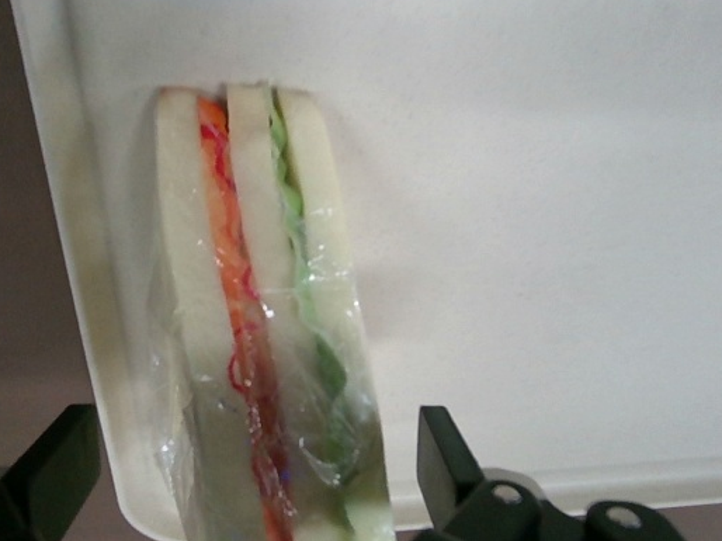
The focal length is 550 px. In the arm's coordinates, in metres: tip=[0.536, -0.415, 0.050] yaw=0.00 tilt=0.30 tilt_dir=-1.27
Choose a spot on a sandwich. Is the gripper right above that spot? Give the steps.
Sandwich: pixel (257, 316)
Going straight down, the gripper lands at: (262, 413)
Error right in the picture ≈ 0.000 m
Error up in the picture ≈ 0.039 m
Picture right, in the arm's axes = (cos(yaw), sin(yaw)) = (cos(0.00), sin(0.00)) = (1.000, 0.000)
Picture up, in the arm's axes = (-sin(yaw), cos(yaw)) = (0.000, 1.000)
Move = error right × picture right + error up × picture up = 0.000 × (1.000, 0.000) + 0.039 × (0.000, 1.000) = (0.000, 0.039) m
Goal = tip + move = (0.536, -0.415) + (0.000, 0.039) = (0.536, -0.376) m
Distance to move = √(0.000² + 0.039²) = 0.039 m
Lined up (within 0.02 m)? 0.039 ≥ 0.02, so no
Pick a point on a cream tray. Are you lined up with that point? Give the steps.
Cream tray: pixel (526, 174)
Going straight down, the gripper lands at: (262, 413)
Error right in the picture ≈ 0.095 m
Error up in the picture ≈ 0.055 m
Picture right, in the arm's axes = (cos(yaw), sin(yaw)) = (cos(0.00), sin(0.00)) = (1.000, 0.000)
Picture up, in the arm's axes = (-sin(yaw), cos(yaw)) = (0.000, 1.000)
Move = error right × picture right + error up × picture up = 0.095 × (1.000, 0.000) + 0.055 × (0.000, 1.000) = (0.095, 0.055) m
Goal = tip + move = (0.536, -0.415) + (0.095, 0.055) = (0.631, -0.360) m
Distance to move = √(0.095² + 0.055²) = 0.110 m
Lined up (within 0.02 m)? 0.110 ≥ 0.02, so no
